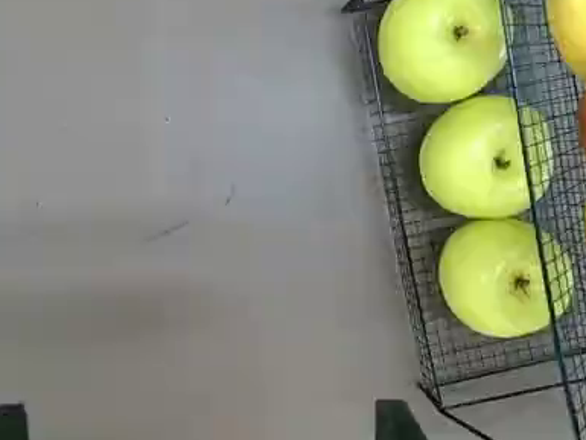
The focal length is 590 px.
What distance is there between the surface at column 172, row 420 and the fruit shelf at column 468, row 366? Roughly 306 mm.
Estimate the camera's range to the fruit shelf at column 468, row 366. It's 622 mm away.
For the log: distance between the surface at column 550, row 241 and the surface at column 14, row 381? Roughly 528 mm in a straight line.
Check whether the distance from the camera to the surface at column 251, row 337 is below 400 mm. no
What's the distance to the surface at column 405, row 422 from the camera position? Roughly 130 mm.
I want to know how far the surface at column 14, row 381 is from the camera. Close to 581 mm.
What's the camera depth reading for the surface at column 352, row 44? It's about 585 mm away.
